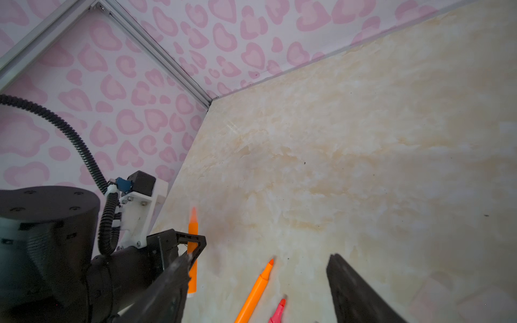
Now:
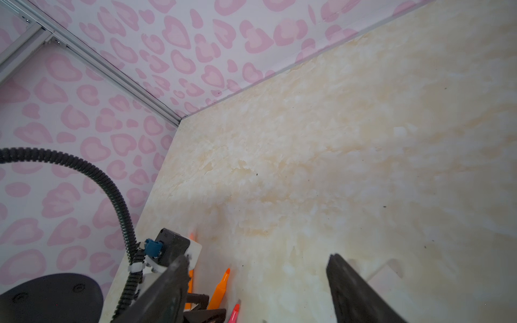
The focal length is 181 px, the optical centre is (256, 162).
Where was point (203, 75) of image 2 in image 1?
[244, 54]
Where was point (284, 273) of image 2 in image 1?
hidden
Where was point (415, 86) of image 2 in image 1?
out of view
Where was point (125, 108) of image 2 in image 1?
[160, 83]
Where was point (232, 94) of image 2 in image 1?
[272, 76]
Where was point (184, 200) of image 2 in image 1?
[217, 182]
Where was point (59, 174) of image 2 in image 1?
[96, 143]
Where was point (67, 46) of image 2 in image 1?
[110, 13]
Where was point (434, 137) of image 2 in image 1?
out of view
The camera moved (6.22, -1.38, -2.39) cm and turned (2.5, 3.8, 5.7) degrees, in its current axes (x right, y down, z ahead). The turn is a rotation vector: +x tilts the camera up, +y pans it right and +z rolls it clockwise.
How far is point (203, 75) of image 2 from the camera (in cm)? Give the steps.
In image 1: (244, 54)
Lens distortion: small, but non-square pixels can throw off triangulation
Estimated depth ≈ 54.5 cm
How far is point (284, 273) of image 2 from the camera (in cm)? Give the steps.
In image 1: hidden, so can't triangulate
Estimated depth ≈ 23.8 cm
